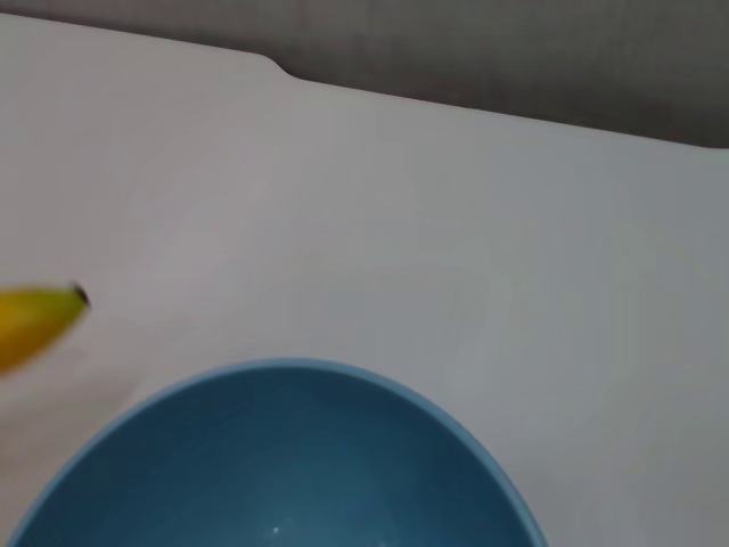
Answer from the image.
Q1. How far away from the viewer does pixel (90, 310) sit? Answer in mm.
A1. 408 mm

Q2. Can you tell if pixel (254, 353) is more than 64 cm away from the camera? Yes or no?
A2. no

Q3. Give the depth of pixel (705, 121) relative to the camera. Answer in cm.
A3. 47.9 cm

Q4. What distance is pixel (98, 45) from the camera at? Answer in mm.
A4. 657 mm

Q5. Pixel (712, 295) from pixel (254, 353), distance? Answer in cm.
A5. 24.4 cm

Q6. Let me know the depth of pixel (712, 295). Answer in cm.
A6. 36.5 cm

